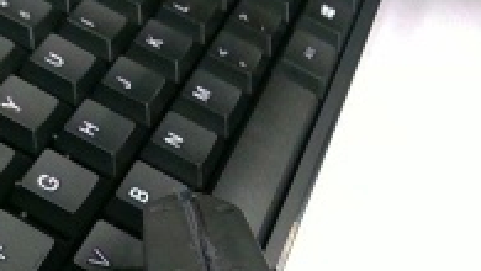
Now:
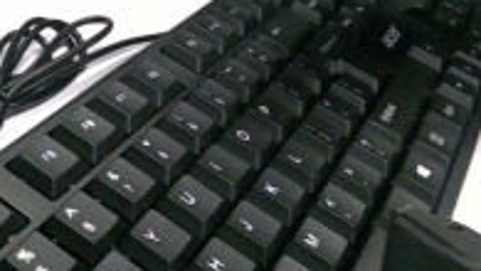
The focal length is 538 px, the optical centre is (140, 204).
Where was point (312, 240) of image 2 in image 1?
[201, 93]
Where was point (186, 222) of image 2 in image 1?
[52, 86]
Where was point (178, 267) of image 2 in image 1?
[45, 135]
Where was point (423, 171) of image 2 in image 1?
[327, 11]
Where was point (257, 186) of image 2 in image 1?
[138, 40]
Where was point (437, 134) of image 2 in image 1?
out of view
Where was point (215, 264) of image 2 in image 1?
[88, 128]
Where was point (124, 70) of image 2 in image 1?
out of view
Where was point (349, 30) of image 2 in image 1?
out of view
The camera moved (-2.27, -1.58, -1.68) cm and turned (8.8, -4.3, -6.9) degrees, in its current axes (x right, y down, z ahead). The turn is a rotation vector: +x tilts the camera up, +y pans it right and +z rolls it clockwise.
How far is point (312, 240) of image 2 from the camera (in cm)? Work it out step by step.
Match in image 1: (201, 93)
Lens distortion: small
With the camera's turn undone = (201, 93) rotated by (-8.8, 4.3, 6.9) degrees = (249, 187)
Disparity in x = 249 − 312 = -63 px
Pixels from centre = 249 − 140 = 109 px
Depth = (focal length × move right − pixels from centre × move ahead) ÷ disparity = (538 × (-2.27) − 109 × (-1.68)) ÷ (-63) = (-1221.26 − (-183.12)) ÷ (-63) = -1038.14 ÷ (-63) = 16.5 cm
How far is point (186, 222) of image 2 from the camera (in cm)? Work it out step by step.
Match in image 1: (52, 86)
Lens distortion: small
With the camera's turn undone = (52, 86) rotated by (-8.8, 4.3, 6.9) degrees = (104, 164)
Disparity in x = 104 − 186 = -82 px
Pixels from centre = 104 − 140 = -36 px
Depth = (focal length × move right − pixels from centre × move ahead) ÷ disparity = (538 × (-2.27) − (-36) × (-1.68)) ÷ (-82) = (-1221.26 − 60.48) ÷ (-82) = -1281.74 ÷ (-82) = 15.6 cm
